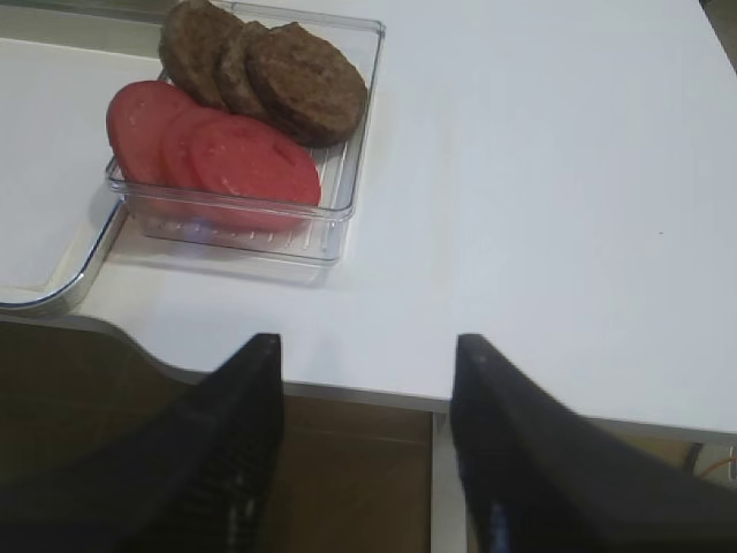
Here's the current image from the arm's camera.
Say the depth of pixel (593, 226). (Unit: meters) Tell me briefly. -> In this image, the depth of pixel (593, 226) is roughly 0.376 m.
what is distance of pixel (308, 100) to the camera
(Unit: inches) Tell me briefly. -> In this image, the depth of pixel (308, 100) is roughly 14.5 in.
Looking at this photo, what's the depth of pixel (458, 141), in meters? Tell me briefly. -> Looking through the camera, pixel (458, 141) is about 0.417 m away.
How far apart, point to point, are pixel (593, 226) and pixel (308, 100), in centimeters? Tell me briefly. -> A straight line from pixel (593, 226) to pixel (308, 100) would be 20.6 cm long.
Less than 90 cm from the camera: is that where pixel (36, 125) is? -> yes
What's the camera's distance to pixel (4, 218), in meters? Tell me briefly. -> The range from the camera to pixel (4, 218) is 0.333 m.
